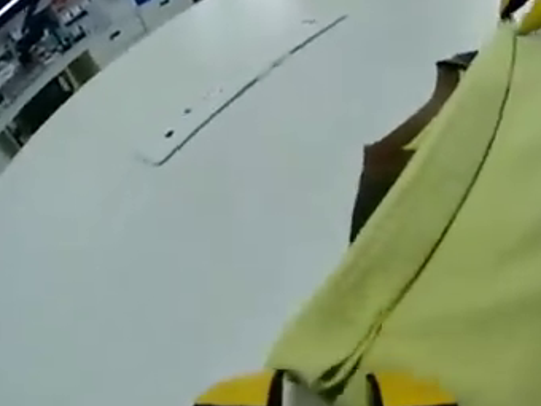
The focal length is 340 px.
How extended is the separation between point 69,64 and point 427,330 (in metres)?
2.663

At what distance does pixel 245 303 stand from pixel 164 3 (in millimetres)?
2360

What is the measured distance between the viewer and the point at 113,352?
176mm

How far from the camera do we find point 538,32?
0.742 feet

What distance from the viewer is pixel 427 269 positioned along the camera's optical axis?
135 mm

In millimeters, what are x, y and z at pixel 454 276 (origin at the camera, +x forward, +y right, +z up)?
(127, 78, -30)

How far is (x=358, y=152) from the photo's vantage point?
205mm

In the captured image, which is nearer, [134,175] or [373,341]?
[373,341]

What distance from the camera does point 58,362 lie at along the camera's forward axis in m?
0.189

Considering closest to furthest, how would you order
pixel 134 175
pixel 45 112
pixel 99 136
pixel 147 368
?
pixel 147 368
pixel 134 175
pixel 99 136
pixel 45 112

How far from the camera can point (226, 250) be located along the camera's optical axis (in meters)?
0.192

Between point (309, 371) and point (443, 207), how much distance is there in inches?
3.87

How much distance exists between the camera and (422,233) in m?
0.143

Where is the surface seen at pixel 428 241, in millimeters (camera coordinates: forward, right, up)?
(141, 71, -16)

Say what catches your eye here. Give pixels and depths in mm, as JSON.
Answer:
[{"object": "dark brown template", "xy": [393, 163], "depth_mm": 179}, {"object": "white table", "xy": [99, 274], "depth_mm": 226}, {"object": "long pale strip", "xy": [244, 91], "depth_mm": 319}]

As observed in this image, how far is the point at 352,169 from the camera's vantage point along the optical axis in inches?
7.76

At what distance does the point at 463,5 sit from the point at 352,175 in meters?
0.326

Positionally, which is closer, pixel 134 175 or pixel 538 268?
pixel 538 268
